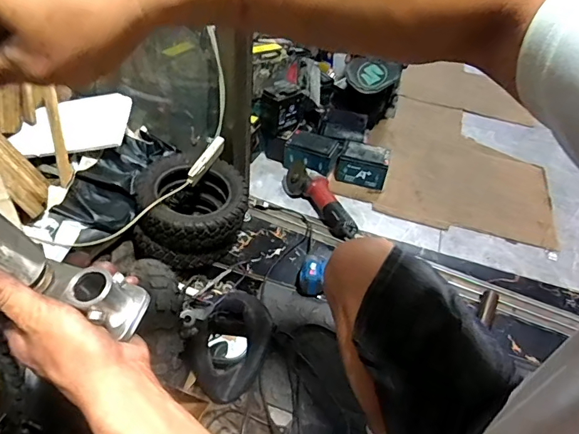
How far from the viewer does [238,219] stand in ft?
3.284

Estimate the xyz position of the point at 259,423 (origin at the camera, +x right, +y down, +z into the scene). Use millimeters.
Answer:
(-60, 413, 862)

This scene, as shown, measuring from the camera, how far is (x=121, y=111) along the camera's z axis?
1.069 metres

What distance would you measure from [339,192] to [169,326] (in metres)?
0.763

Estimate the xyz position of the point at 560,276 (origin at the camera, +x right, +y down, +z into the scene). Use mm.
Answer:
(723, 158, 1150)

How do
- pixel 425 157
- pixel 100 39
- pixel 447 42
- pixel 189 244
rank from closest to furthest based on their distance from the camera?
pixel 100 39
pixel 447 42
pixel 189 244
pixel 425 157

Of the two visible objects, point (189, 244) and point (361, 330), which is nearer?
point (361, 330)

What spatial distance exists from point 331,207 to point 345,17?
0.938 meters

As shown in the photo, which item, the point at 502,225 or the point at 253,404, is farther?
the point at 502,225

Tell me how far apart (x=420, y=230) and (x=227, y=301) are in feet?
1.955

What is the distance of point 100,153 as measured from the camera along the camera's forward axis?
1061 mm

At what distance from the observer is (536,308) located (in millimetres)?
1048

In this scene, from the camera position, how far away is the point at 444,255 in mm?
1178

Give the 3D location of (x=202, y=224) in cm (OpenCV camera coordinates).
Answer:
(-19.1, 1.6, 94.9)

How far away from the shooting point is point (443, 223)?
1.273m

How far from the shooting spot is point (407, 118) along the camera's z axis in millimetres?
1661

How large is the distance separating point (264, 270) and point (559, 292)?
30.12 inches

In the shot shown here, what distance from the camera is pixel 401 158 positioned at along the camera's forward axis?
1.482 metres

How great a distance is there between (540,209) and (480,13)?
1.260 metres

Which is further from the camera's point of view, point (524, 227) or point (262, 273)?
point (524, 227)

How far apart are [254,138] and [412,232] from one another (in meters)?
0.579

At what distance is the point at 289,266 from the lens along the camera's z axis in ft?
3.627

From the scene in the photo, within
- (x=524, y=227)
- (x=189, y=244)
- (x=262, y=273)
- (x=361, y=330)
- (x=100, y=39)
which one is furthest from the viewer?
(x=524, y=227)
